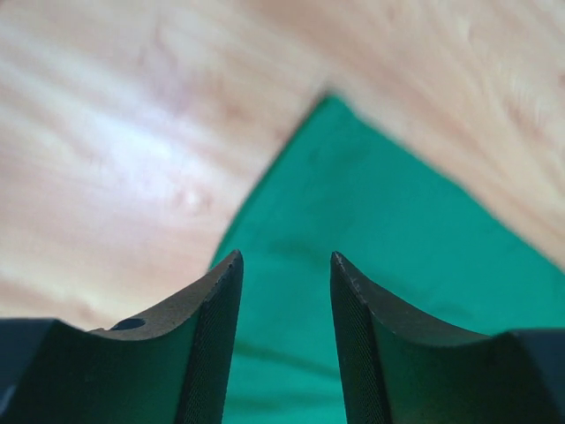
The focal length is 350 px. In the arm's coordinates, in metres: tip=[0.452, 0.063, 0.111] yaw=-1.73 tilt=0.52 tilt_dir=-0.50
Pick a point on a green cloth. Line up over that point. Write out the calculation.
Green cloth: at (344, 190)
Where the gripper would land: (261, 194)
Offset right in the image ≈ 0.060 m
Offset up in the image ≈ -0.001 m
Image right, in the arm's axes = (cos(yaw), sin(yaw)) = (cos(-1.73), sin(-1.73)) = (-0.159, -0.987)
Image up, in the arm's axes = (-sin(yaw), cos(yaw)) = (0.987, -0.159)
Move = offset right * image right + offset up * image up = 0.060 * (-0.159, -0.987) + (-0.001) * (0.987, -0.159) = (-0.011, -0.059) m
Target = tip + move = (0.452, 0.063) + (-0.011, -0.059) = (0.441, 0.004) m
Distance to move = sqrt((-0.011)^2 + (-0.059)^2) = 0.060 m
Lined up before moving (within 0.02 m)? 0.060 >= 0.02, so no
